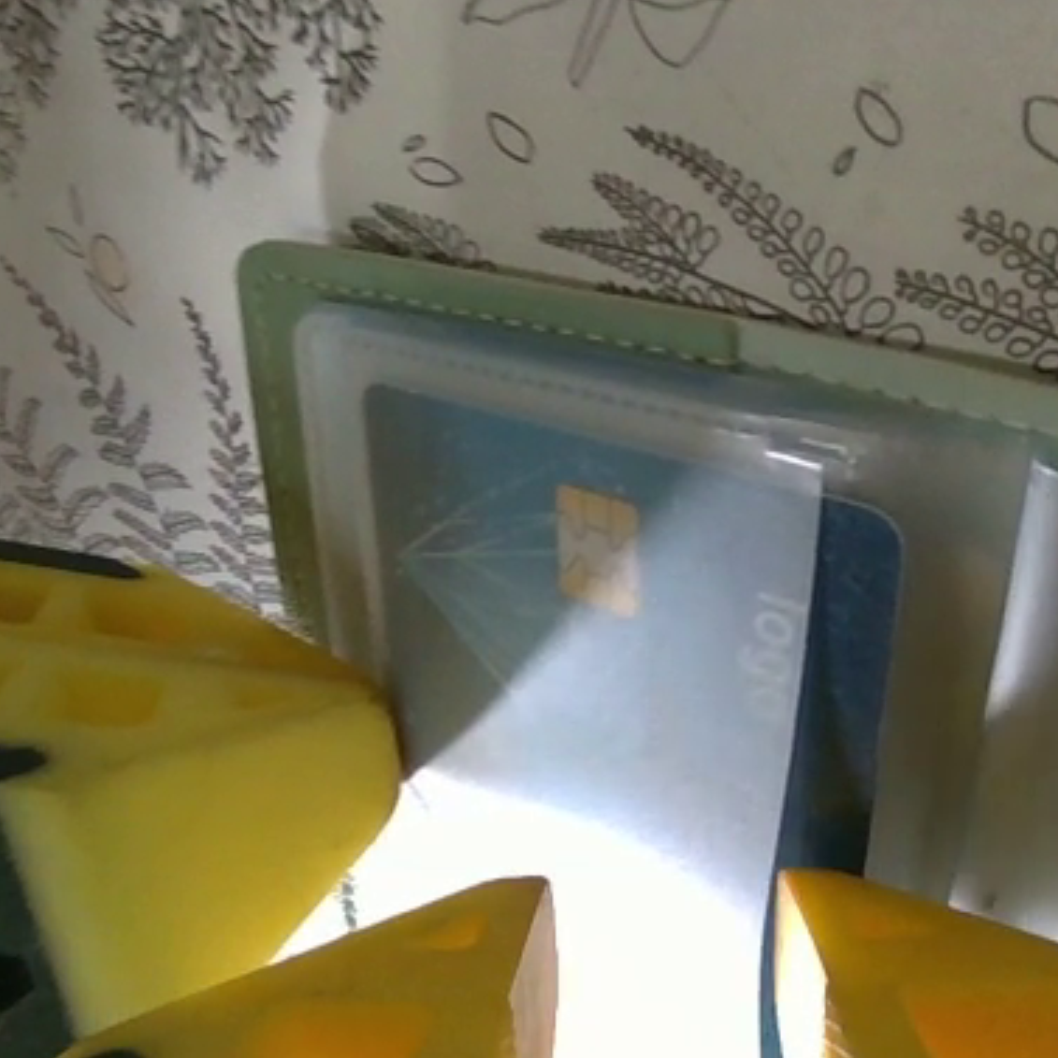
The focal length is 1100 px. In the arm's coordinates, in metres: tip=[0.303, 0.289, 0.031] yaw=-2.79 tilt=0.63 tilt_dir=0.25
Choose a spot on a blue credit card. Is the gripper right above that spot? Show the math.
Blue credit card: pixel (593, 649)
Going straight down, the gripper lands at: (725, 864)
Error right in the image ~ -0.012 m
Error up in the image ~ 0.019 m
Image right, in the arm's axes = (cos(yaw), sin(yaw)) = (cos(-2.79), sin(-2.79)) = (-0.939, -0.344)
Image up, in the arm's axes = (-sin(yaw), cos(yaw)) = (0.344, -0.939)
Move = error right * image right + error up * image up = -0.012 * (-0.939, -0.344) + 0.019 * (0.344, -0.939) = (0.018, -0.014) m
Target = tip + move = (0.303, 0.289) + (0.018, -0.014) = (0.321, 0.275) m
Distance to move = sqrt(0.018**2 + (-0.014)**2) = 0.023 m
Lined up (within 0.02 m)? 0.023 >= 0.02, so no
